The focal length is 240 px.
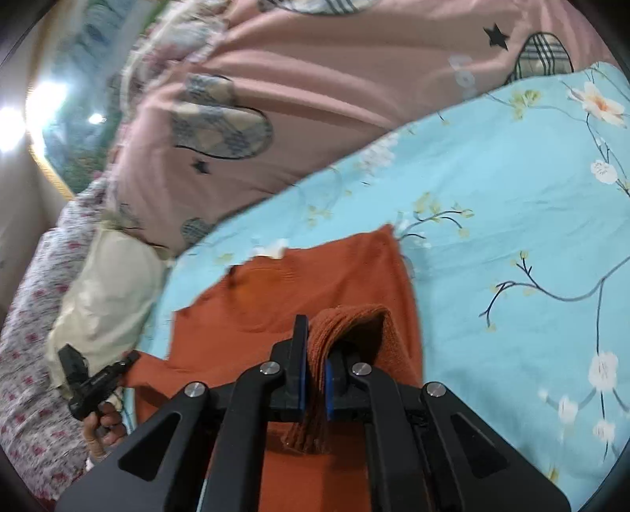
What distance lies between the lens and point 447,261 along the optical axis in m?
0.181

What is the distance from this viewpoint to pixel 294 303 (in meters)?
0.264

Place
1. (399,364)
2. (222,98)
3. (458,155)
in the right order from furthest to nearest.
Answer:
1. (222,98)
2. (458,155)
3. (399,364)

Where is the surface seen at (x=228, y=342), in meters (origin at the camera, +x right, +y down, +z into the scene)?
(-0.115, 0.116, 0.308)

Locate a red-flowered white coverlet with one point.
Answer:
(31, 355)

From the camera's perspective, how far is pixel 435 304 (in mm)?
171

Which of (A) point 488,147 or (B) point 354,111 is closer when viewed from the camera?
(A) point 488,147

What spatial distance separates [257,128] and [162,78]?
25.1 centimetres

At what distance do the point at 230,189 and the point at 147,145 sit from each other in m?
0.225

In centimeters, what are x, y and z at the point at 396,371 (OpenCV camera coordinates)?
(4.4, 5.8, 11.0)

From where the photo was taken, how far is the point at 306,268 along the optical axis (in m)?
0.280

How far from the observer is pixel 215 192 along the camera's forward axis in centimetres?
46.1

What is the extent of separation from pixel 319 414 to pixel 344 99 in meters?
0.367

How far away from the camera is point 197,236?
1.933ft

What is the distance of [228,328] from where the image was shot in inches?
12.79

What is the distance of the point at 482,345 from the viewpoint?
0.129m

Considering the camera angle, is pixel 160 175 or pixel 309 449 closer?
pixel 309 449

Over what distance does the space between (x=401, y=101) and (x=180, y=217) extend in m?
0.538
